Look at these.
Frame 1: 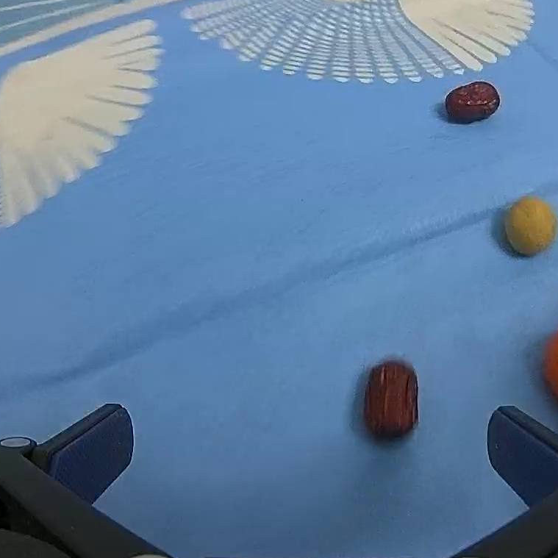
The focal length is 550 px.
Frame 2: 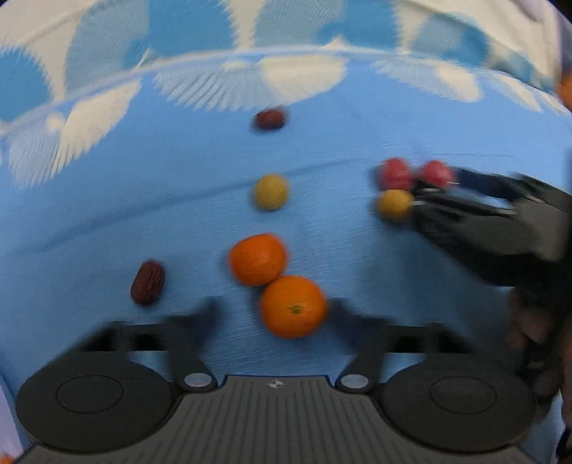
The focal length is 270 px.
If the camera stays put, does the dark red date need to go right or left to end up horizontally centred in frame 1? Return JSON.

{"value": "left"}

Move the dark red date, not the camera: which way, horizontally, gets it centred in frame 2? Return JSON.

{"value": "right"}

